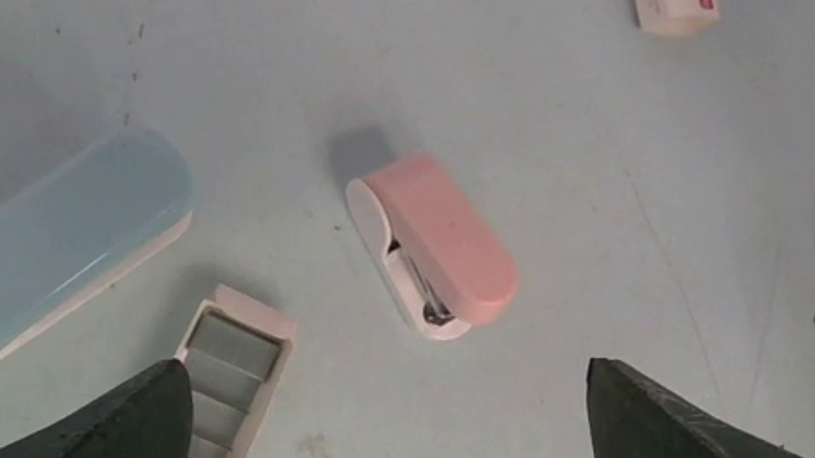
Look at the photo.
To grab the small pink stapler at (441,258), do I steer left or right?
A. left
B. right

B

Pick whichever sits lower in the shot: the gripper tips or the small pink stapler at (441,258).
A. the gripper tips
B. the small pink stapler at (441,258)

A

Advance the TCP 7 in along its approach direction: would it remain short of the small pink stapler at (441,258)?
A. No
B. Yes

A

